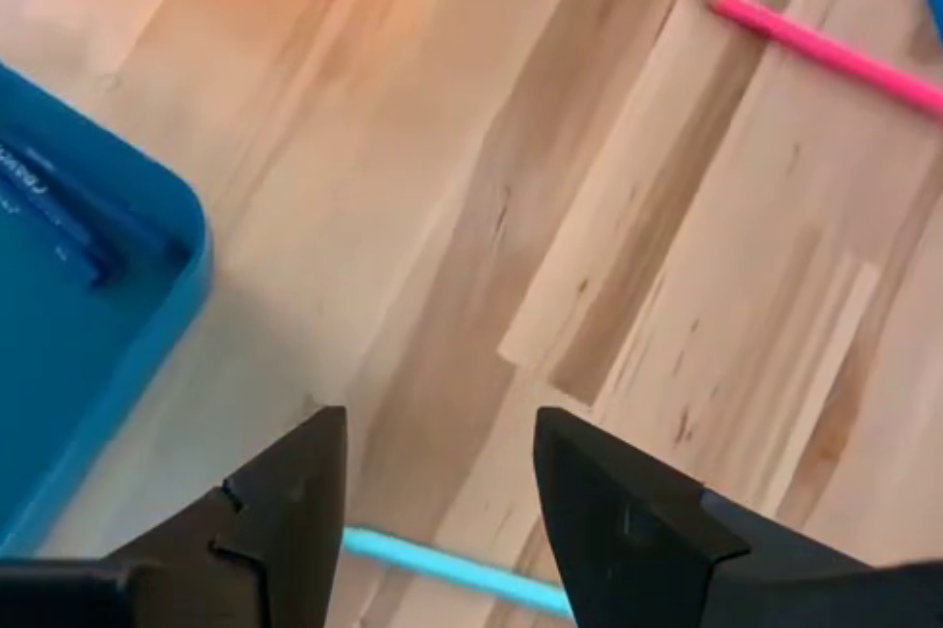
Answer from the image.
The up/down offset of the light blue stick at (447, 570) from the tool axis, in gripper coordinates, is 11 centimetres down.
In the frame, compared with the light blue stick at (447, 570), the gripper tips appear higher.
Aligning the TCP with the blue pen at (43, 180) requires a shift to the left.
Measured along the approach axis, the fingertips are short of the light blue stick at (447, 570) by 9 centimetres.
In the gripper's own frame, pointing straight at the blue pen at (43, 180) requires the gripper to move up.
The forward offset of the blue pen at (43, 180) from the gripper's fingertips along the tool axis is 14 centimetres.
